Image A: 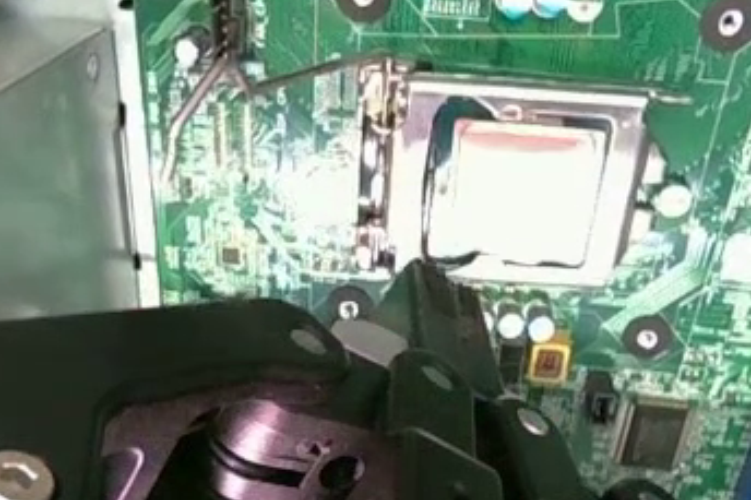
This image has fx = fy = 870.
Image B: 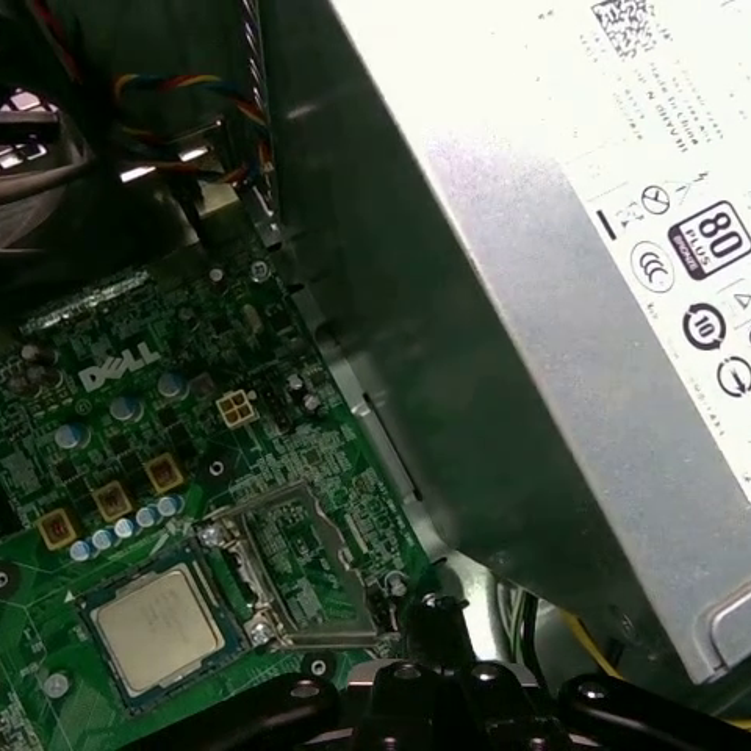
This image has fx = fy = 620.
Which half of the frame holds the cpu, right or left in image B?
Left.
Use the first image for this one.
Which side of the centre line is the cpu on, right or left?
Right.
